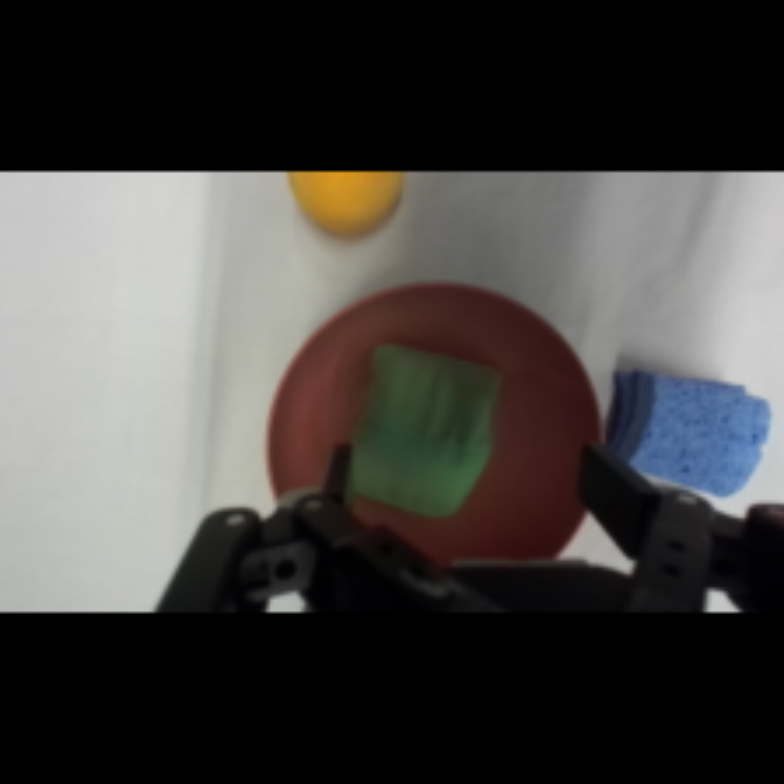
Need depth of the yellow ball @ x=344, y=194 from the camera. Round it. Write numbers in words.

Twenty-one centimetres

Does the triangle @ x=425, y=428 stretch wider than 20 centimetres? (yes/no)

No

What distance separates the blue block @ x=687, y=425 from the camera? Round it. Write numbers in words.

Twenty-four centimetres

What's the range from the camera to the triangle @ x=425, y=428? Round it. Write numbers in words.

Twenty-five centimetres

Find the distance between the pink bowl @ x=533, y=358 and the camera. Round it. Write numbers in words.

Twenty-four centimetres

